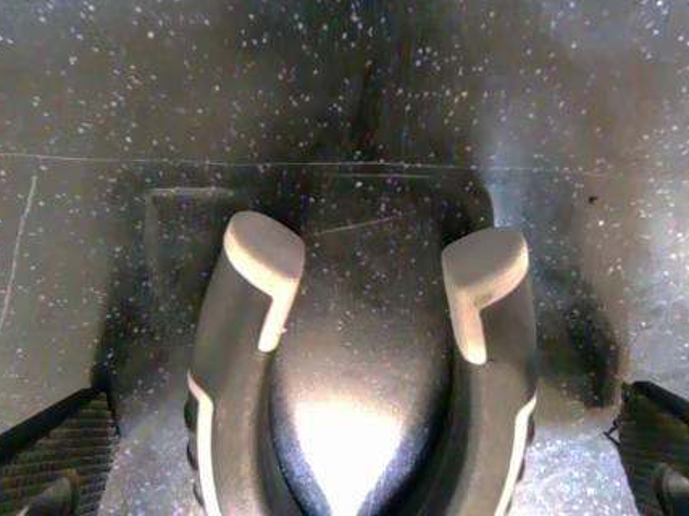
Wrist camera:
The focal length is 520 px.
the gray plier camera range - 8.5 centimeters
